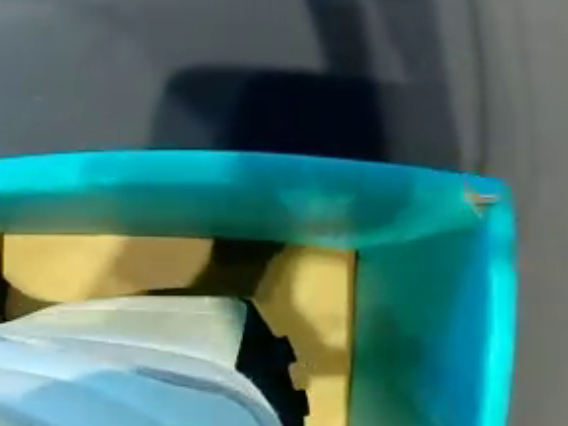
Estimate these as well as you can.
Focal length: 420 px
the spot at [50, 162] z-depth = 90 mm.
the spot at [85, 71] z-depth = 236 mm.
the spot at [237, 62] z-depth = 244 mm.
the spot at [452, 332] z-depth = 110 mm.
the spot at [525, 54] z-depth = 264 mm.
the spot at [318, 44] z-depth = 249 mm.
